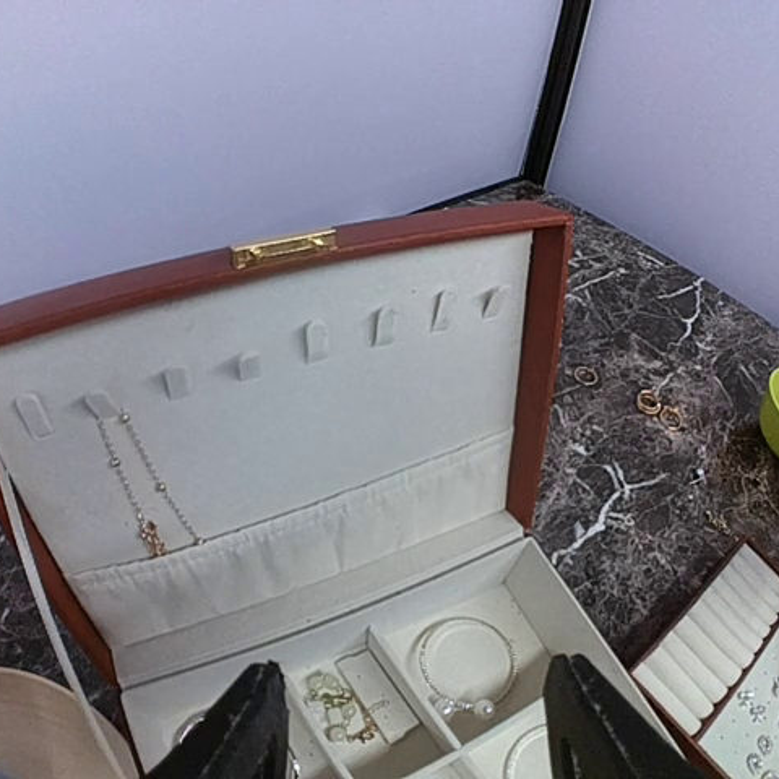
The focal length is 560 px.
Prompt: As pictured, are the gripper fingers to the left or the right of the box near column 305, row 414?
[A] left
[B] right
Response: [B] right

Prompt: As seen in the frame, should the box near column 305, row 414 be carried up or down to reach the beige plate near column 8, row 714?
[A] down
[B] up
Response: [A] down

Prompt: Looking at this image, if the gripper moves 4 inches forward, will the fingertips stop short of the beige plate near column 8, row 714?
[A] Yes
[B] No
Response: [B] No

Prompt: which way should the gripper go, right or left, to line up with the beige plate near column 8, row 714?
[A] left
[B] right
Response: [A] left

